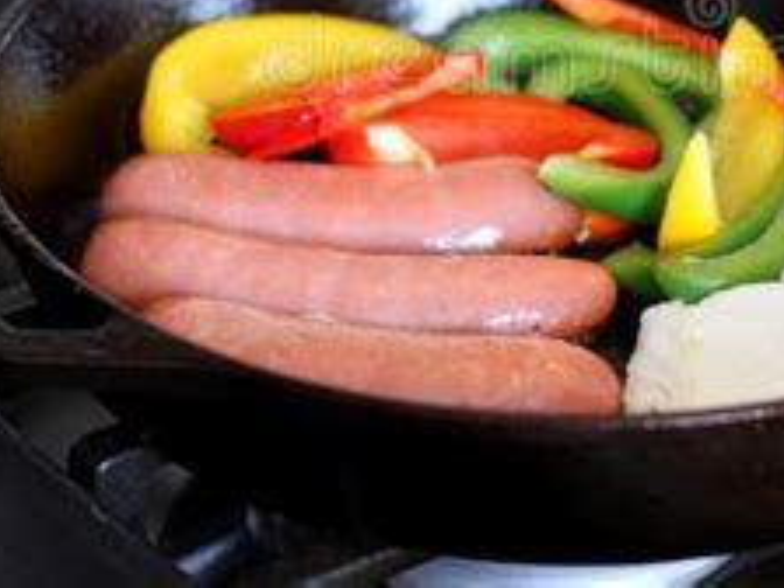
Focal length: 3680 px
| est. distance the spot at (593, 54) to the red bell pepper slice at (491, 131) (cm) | 5 |
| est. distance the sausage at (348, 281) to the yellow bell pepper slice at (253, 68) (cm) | 13 |
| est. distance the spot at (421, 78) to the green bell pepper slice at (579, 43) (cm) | 5 |
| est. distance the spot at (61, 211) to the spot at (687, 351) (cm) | 19 |
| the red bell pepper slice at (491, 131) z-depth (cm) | 100 |
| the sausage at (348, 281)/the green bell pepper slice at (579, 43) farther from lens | green bell pepper slice |
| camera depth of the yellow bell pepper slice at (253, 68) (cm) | 101 |
